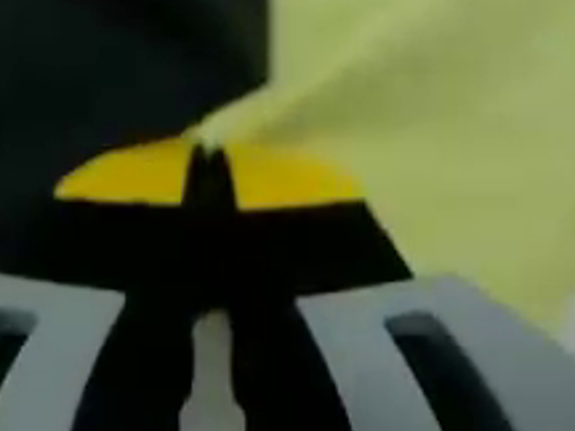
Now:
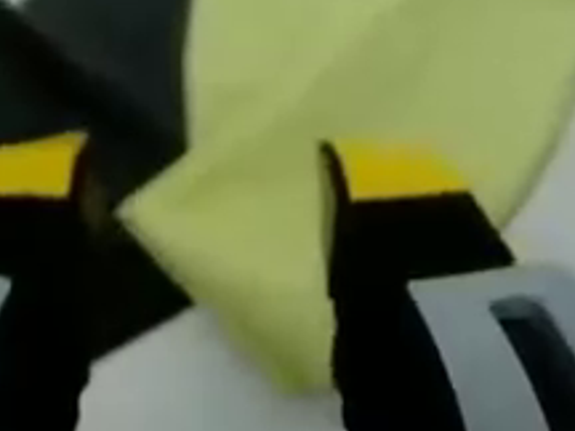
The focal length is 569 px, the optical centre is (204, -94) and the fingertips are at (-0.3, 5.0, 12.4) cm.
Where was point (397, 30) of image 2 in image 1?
out of view
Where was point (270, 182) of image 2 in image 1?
[369, 131]
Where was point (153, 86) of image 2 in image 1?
out of view
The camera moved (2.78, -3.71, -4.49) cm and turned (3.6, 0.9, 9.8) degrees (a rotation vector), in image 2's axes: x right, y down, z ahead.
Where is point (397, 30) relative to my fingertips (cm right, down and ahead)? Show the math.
Same point in image 1: out of view, so can't triangulate
Depth ≈ 22.9 cm
Right of the camera ≈ 8.3 cm
Down from the camera ≈ 5.3 cm
Offset = (right, down, depth) - fingertips = (8.3, 5.3, 22.9) - (-0.3, 5.0, 12.4) = (8.6, 0.3, 10.5) cm
If I closed now, would that point be between the fingertips? no
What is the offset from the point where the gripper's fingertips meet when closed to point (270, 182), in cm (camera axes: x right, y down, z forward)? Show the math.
Same point in image 1: (369, 131)
Lens distortion: significant, but it mostly cancels in the depth
Corrected for the turn = (369, 131) rotated by (-3.6, -0.9, -9.8) degrees = (403, 140)
Disparity in x = 403 - 270 = 133 px
Pixels from centre = 403 - 204 = 199 px
Depth = (focal length × move right - pixels from centre × move ahead) / disparity = (569 × 2.78 - 199 × (-4.49)) / 133 = (1581.82 - (-893.51)) / 133 = 2475.33 / 133 = 18.6 cm
Right of the camera ≈ 2.4 cm
Down from the camera ≈ 9.9 cm
Offset = (right, down, depth) - fingertips = (2.4, 9.9, 18.6) - (-0.3, 5.0, 12.4) = (2.7, 4.9, 6.2) cm
If I closed now, would that point be between the fingertips? no
